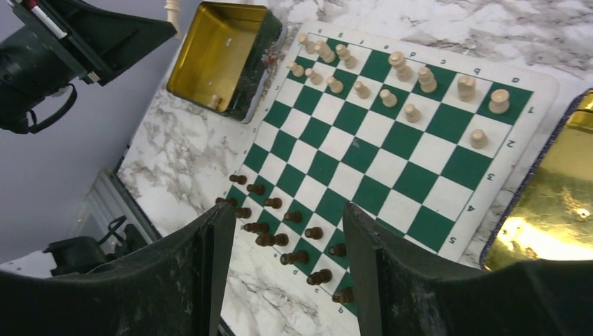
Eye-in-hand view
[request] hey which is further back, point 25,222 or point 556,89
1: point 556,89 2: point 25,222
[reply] 2
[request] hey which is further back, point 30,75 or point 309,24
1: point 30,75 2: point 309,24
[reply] 2
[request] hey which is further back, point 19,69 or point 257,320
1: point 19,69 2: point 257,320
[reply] 2
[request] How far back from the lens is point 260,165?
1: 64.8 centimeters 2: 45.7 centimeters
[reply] 2
